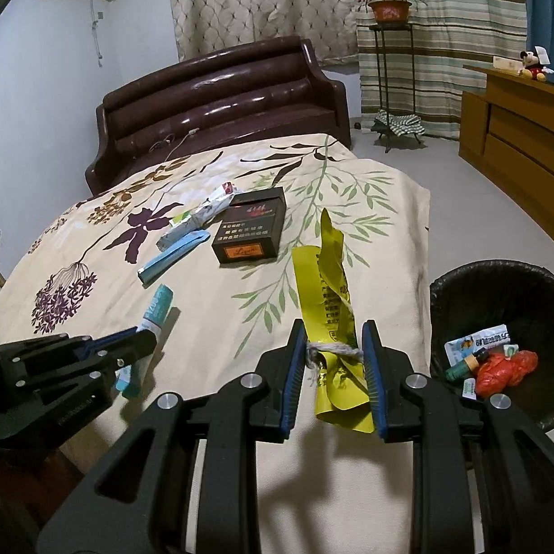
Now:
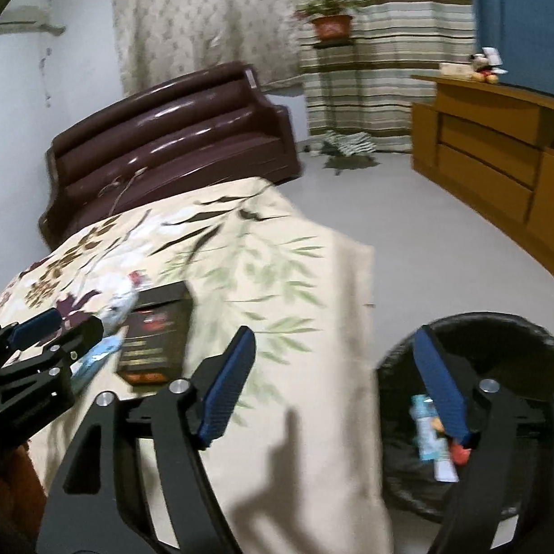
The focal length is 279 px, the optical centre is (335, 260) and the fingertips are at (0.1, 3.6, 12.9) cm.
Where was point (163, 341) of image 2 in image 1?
[263, 222]
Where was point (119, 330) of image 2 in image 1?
[209, 225]
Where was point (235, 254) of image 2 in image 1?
[319, 178]
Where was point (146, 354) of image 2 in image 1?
[245, 231]
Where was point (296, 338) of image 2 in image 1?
[376, 226]
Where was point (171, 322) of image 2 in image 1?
[271, 211]
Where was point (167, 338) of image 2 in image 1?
[268, 220]
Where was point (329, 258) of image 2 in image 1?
[399, 185]
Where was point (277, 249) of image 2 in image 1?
[355, 176]
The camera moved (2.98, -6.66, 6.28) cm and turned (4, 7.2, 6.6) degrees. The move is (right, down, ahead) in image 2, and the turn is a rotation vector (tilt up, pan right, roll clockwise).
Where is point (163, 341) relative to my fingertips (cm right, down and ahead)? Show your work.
In image 1: (263, 222)
Lens distortion: too large to triangulate
Depth ≈ 16.6 cm
Right of the camera ≈ -12.4 cm
Down from the camera ≈ 5.8 cm
From the fingertips = (right, down, depth) − fingertips = (-12.4, 5.8, 16.6) − (0.1, 3.6, 12.9) = (-12.5, 2.2, 3.7) cm
If I closed now, would that point be between the fingertips? no
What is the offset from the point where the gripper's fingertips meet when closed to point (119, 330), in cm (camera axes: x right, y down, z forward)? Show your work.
In image 1: (209, 225)
Lens distortion: too large to triangulate
Depth ≈ 20.0 cm
Right of the camera ≈ -20.6 cm
Down from the camera ≈ 6.6 cm
From the fingertips = (right, down, depth) − fingertips = (-20.6, 6.6, 20.0) − (0.1, 3.6, 12.9) = (-20.7, 3.0, 7.1) cm
If I closed now, would that point be between the fingertips? no
